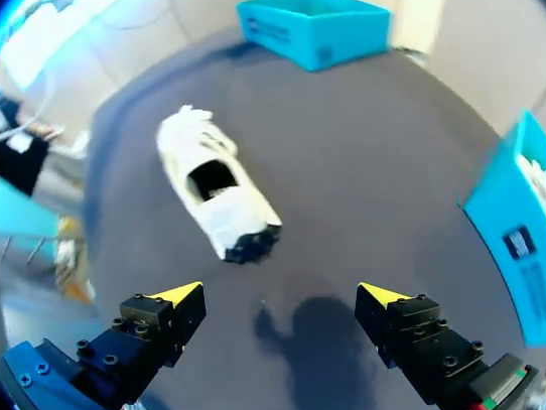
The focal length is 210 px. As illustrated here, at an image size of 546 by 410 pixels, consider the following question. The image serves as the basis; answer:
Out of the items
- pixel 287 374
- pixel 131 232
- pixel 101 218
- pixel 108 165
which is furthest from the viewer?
pixel 108 165

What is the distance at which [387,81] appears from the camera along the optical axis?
37.9 centimetres

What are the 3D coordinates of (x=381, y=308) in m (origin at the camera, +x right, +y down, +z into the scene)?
(0.047, 0.046, 0.077)

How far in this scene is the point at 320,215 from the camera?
11.07 inches

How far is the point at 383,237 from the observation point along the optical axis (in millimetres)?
255

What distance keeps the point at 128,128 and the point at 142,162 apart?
17.8cm

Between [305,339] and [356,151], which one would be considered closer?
[305,339]

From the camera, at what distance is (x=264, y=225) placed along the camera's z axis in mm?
225

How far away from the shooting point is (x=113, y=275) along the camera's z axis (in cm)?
29.1

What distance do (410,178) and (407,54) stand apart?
19.62 inches

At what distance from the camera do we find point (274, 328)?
23.1 centimetres

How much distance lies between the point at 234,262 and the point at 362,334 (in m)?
0.192

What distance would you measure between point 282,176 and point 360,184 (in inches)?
4.54

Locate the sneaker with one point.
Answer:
[216, 187]

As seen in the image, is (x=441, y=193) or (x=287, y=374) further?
(x=441, y=193)

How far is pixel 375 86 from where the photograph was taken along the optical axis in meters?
0.374

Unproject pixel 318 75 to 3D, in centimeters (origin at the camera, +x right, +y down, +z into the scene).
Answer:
(10.0, -29.3, 40.6)

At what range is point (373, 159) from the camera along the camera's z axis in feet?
0.993
